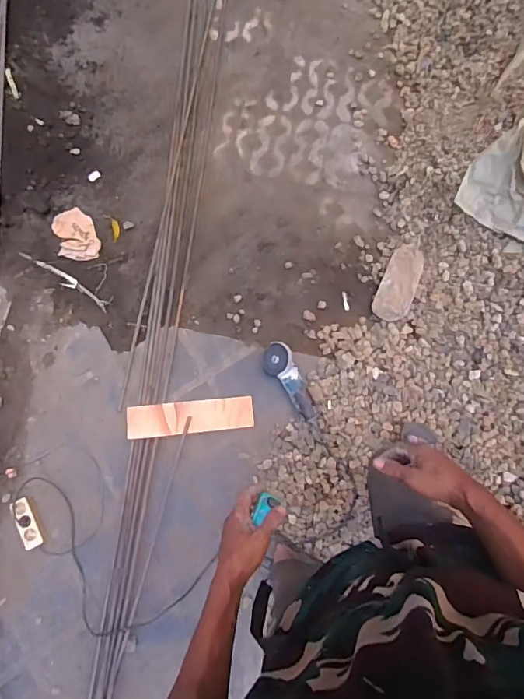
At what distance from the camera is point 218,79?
1.814 metres

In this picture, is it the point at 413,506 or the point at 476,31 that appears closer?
the point at 413,506

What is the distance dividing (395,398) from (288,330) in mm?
428

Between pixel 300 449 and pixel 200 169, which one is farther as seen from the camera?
pixel 200 169

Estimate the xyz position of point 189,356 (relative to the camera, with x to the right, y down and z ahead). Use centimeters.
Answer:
(-24.7, 2.2, 153.0)

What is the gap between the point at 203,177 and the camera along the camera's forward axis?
1.719 meters

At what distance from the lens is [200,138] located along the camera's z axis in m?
1.761

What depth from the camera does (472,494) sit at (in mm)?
542

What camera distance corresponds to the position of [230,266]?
1646 mm

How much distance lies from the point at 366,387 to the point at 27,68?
5.962 feet

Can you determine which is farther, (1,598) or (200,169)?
(200,169)

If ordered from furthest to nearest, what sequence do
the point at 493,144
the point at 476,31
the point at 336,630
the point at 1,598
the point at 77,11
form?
the point at 77,11, the point at 476,31, the point at 493,144, the point at 1,598, the point at 336,630

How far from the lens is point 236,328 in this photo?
5.172ft

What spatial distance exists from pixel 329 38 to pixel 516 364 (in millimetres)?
1473

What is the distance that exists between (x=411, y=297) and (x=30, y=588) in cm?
150.5

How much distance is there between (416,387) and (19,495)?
50.77 inches

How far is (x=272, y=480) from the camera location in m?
1.411

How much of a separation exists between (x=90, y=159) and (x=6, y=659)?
1696 mm

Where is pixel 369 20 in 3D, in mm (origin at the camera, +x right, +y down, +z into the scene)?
(441, -1344, 1843)

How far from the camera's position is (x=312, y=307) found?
1600 millimetres

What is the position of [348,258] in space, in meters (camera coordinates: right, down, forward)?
(0.313, -0.330, 1.626)

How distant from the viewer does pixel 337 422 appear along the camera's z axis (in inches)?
56.34

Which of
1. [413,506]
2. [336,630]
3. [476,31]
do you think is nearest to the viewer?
[336,630]
